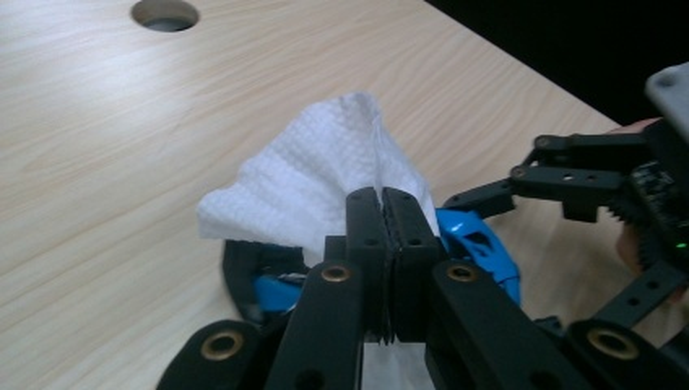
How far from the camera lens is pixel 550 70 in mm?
392

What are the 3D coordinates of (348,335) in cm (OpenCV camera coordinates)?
(0.1, 2.2, 5.4)

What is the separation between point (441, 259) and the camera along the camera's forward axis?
3.01 inches

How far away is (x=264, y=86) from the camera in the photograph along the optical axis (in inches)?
9.94

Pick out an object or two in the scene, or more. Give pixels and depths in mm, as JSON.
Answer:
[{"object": "car", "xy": [475, 244], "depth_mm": 189}, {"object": "white wipe", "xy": [314, 187], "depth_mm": 127}]

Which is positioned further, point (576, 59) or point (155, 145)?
point (576, 59)

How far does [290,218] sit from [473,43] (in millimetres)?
325

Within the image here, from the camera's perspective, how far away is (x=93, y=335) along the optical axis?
14.5 cm

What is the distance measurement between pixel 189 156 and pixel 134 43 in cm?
11.3

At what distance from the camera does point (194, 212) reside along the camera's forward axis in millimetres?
187

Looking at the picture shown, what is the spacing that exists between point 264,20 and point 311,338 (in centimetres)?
30.7

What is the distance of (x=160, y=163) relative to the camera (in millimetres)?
199

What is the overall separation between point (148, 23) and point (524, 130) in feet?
1.03

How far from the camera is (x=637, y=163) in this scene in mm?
169

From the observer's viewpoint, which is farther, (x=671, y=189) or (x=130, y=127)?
(x=130, y=127)

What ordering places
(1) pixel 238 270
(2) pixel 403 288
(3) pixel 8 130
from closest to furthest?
1. (2) pixel 403 288
2. (1) pixel 238 270
3. (3) pixel 8 130

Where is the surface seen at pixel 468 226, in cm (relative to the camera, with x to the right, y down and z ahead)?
(6.7, 1.7, 19.2)

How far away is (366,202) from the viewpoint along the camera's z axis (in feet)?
0.33
